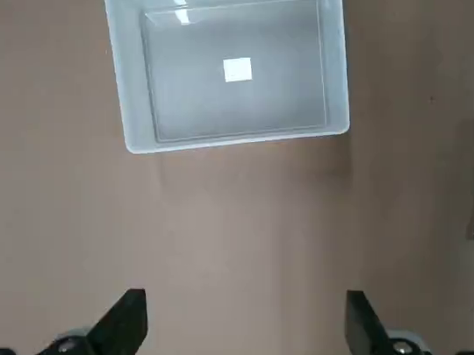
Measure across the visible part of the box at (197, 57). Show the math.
Real span ≈ 32.2 cm
Opposite edges: (114, 66), (344, 43)
Apparent span = √((344 − 114)² + (66 − 43)²) = 231 px
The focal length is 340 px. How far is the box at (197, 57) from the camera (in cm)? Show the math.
Distance = focal length × real span ÷ apparent span = 340 × 32.2 ÷ 231 = 47.4 cm
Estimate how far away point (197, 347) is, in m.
0.638
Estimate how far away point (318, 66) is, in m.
0.570
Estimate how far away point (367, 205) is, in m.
0.602
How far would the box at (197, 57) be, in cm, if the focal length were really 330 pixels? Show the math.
Distance = focal length × real span ÷ apparent span = 330 × 32.2 ÷ 231 = 46.0 cm
